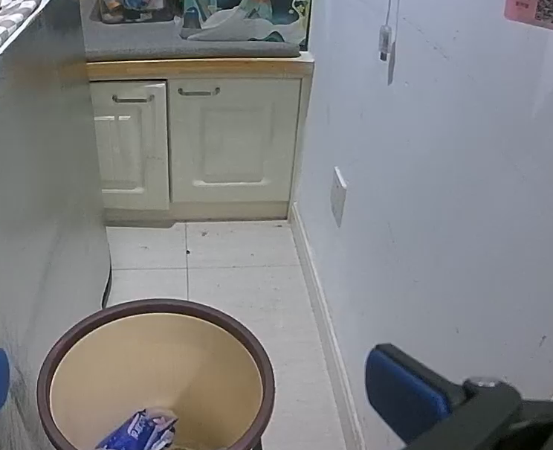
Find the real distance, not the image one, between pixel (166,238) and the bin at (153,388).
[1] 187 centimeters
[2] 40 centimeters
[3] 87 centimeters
3
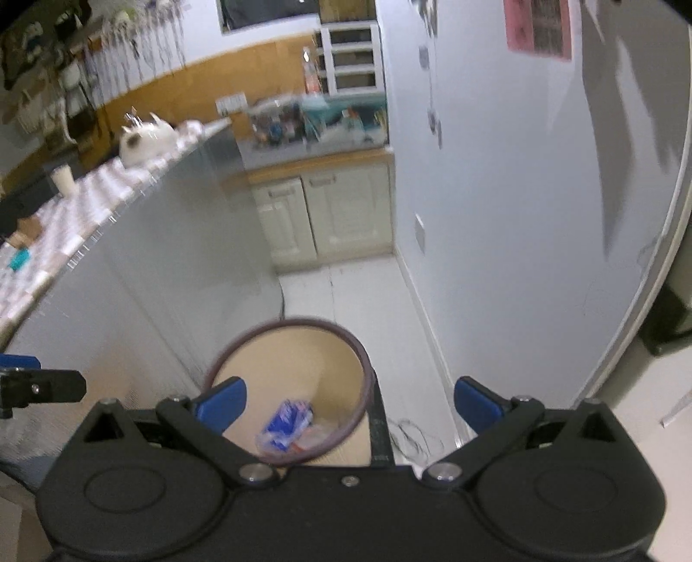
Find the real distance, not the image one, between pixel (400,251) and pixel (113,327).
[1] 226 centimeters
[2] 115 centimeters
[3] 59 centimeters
2
